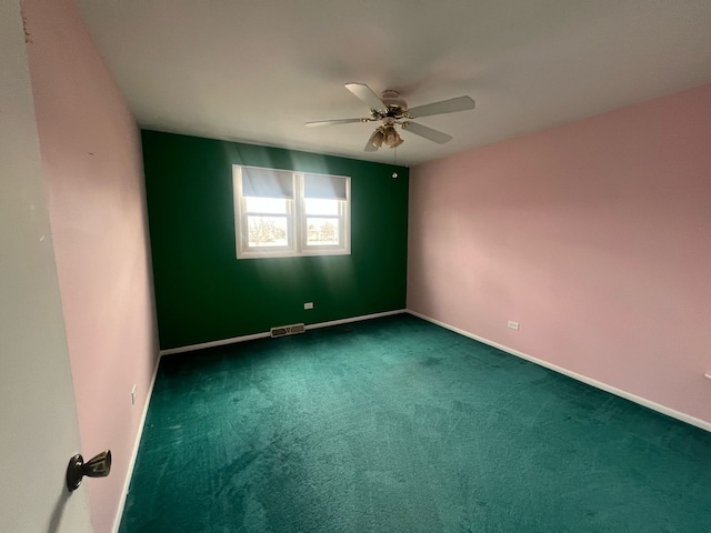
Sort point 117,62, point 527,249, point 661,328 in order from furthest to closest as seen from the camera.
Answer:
point 527,249 > point 661,328 > point 117,62

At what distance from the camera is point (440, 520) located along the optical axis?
151 cm

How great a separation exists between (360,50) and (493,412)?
2.76 m

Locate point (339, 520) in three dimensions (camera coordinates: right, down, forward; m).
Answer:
(-0.08, 1.30, 1.50)

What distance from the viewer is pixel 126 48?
5.53 ft

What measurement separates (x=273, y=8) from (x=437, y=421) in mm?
2774

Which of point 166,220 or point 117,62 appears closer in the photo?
point 117,62

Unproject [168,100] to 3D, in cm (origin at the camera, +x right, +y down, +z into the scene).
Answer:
(-152, -135, 237)

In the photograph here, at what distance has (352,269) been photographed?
4523mm

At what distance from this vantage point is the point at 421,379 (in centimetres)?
289

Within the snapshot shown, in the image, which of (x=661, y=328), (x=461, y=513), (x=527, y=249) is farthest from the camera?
(x=527, y=249)

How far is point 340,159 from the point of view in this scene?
421 cm

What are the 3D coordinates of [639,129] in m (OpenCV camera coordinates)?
(2.30, -1.11, 2.36)

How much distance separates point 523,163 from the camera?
3209 millimetres

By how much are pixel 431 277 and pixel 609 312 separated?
2243 mm

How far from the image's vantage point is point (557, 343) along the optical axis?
3.04 meters

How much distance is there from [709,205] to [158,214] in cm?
484

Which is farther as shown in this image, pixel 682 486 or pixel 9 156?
pixel 682 486

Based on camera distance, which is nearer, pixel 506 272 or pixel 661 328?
pixel 661 328

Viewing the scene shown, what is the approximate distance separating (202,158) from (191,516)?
10.8 feet

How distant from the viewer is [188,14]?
1.43 m

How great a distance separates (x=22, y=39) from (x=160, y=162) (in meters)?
3.03

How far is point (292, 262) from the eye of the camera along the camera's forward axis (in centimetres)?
405
